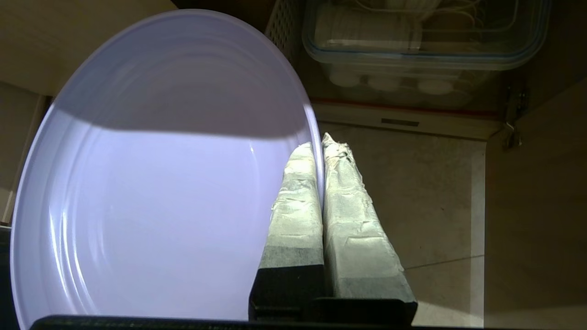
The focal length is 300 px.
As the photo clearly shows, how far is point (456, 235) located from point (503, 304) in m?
0.17

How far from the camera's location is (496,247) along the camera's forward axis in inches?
19.17

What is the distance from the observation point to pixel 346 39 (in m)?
0.41

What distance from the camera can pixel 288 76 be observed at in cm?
13.1

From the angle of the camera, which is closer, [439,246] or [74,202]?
[74,202]

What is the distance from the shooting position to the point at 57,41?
40.6 centimetres

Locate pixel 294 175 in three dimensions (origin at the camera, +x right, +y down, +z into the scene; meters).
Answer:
(0.000, 0.003, 0.105)

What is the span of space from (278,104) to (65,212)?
15.4 centimetres

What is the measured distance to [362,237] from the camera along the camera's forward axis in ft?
0.27

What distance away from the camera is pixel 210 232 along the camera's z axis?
0.546ft

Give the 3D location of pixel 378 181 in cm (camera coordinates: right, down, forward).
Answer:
(18.7, 3.3, 66.1)

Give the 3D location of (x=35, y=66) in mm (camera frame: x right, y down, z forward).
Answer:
(-487, -189, 544)

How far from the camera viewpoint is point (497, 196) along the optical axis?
1.613 ft

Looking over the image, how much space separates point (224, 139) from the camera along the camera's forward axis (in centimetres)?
17.0

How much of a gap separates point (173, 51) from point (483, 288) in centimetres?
66.3

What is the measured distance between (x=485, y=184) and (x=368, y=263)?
583 millimetres

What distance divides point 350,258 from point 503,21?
1.402ft

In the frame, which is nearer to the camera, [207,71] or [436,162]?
[207,71]

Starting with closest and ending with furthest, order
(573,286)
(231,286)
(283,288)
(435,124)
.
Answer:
(283,288), (231,286), (573,286), (435,124)

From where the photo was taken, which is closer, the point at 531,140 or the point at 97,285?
the point at 97,285

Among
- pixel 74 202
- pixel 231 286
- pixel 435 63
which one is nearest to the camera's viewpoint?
pixel 231 286

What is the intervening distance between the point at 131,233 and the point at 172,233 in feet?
0.10

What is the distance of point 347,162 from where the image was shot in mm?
111
